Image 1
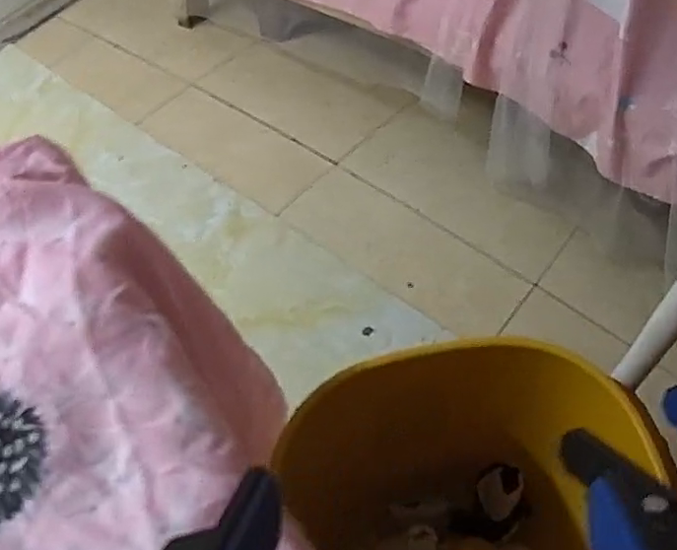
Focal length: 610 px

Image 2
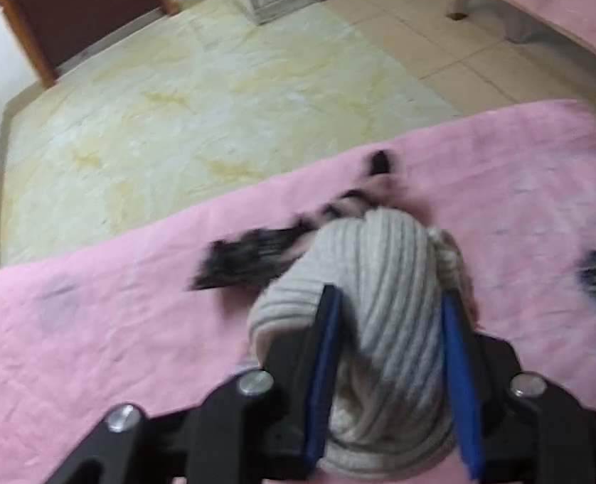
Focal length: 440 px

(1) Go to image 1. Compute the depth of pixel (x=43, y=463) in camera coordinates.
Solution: 0.6 feet from the camera.
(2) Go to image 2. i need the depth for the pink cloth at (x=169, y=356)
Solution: 0.9 feet or so.
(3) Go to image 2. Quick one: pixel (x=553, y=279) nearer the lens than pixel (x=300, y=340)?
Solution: no
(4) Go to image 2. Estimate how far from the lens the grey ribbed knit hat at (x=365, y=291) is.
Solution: About 0.3 feet from the camera.
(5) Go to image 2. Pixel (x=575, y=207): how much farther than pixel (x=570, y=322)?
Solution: About 0.1 feet.
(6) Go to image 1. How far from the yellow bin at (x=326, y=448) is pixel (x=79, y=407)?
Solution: They're about 0.6 feet apart.
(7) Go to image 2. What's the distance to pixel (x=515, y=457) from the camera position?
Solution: Roughly 0.2 feet.
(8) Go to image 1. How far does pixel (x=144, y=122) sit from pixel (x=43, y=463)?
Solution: roughly 4.5 feet
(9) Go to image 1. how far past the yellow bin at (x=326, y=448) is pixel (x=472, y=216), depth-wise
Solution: Depth difference is 2.9 feet.
